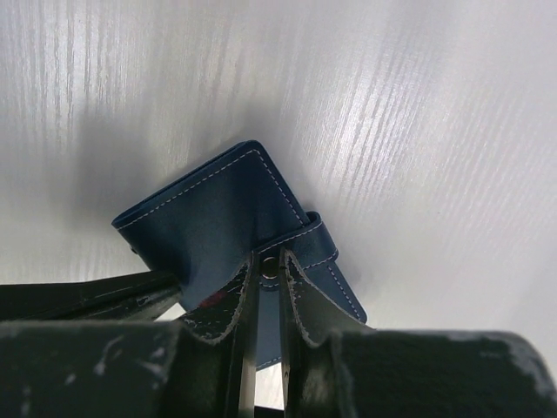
Straight-line range from the fingertips to the navy-blue stitched folding card holder seen at (232,208): 1.1 inches.
